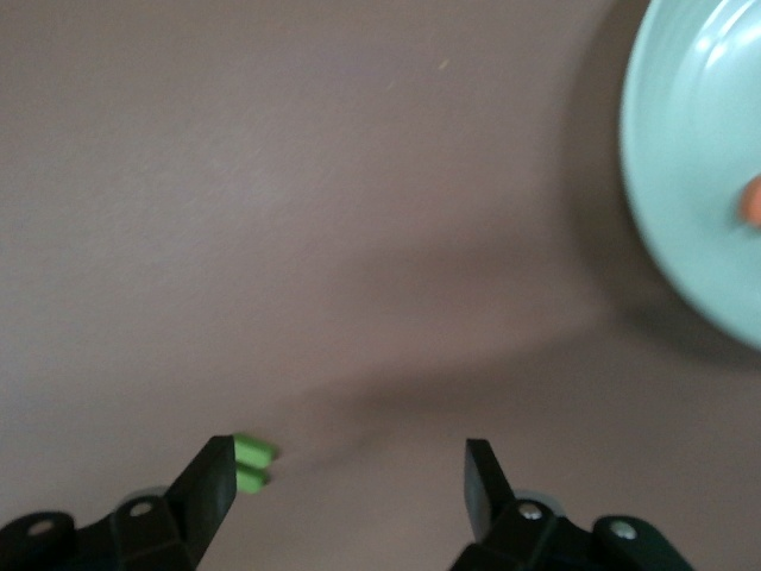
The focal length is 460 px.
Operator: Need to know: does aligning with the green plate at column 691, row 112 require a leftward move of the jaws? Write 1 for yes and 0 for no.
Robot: 0
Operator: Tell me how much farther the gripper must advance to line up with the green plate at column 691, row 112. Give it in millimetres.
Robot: 38
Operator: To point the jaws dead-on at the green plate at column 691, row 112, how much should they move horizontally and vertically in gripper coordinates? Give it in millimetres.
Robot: 139 to the right, 128 up
